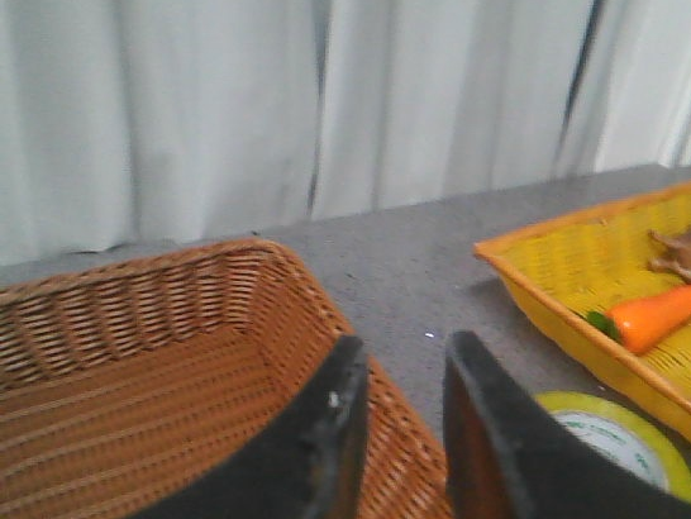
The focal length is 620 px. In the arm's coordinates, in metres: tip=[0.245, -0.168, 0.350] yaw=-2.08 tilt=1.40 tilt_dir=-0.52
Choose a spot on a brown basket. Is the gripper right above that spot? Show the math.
Brown basket: at (147, 366)
Spot straight below the gripper: below the picture
Gap right in the picture ≈ -0.142 m
Gap up in the picture ≈ 0.237 m
Picture right, in the arm's axes = (cos(yaw), sin(yaw)) = (cos(-2.08), sin(-2.08)) = (-0.487, -0.873)
Picture up, in the arm's axes = (-sin(yaw), cos(yaw)) = (0.873, -0.487)
Move = gap right * picture right + gap up * picture up = -0.142 * (-0.487, -0.873) + 0.237 * (0.873, -0.487) = (0.276, 0.009) m
Goal = tip + move = (0.245, -0.168) + (0.276, 0.009) = (0.521, -0.159) m
Length of the move = sqrt(0.276^2 + 0.009^2) = 0.276 m
Lined up (within 0.02 m)? 0.276 >= 0.02, so no
